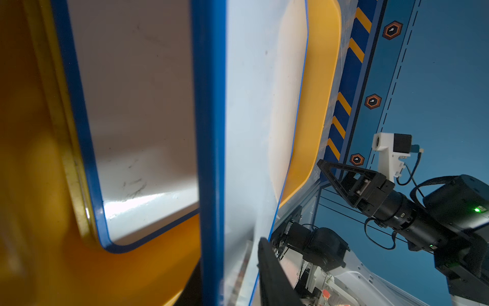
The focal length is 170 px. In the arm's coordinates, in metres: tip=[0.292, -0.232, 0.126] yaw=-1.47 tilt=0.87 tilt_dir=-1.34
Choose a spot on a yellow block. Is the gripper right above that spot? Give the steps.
Yellow block: pixel (323, 10)
Spot straight below the gripper: (155, 181)
Gap right in the picture ≈ 0.225 m
Gap up in the picture ≈ 0.161 m
Picture right, in the arm's axes = (cos(yaw), sin(yaw)) = (cos(-1.47), sin(-1.47)) = (0.101, -0.995)
Picture up, in the arm's axes = (-sin(yaw), cos(yaw)) = (0.995, 0.101)
Move = gap right × picture right + gap up × picture up = 0.225 × (0.101, -0.995) + 0.161 × (0.995, 0.101) = (0.183, -0.208) m
Target = tip + move = (0.292, -0.232) + (0.183, -0.208) = (0.475, -0.440) m
Distance to move = √(0.183² + (-0.208)²) = 0.277 m
Lined up (within 0.02 m)? 0.277 ≥ 0.02, so no
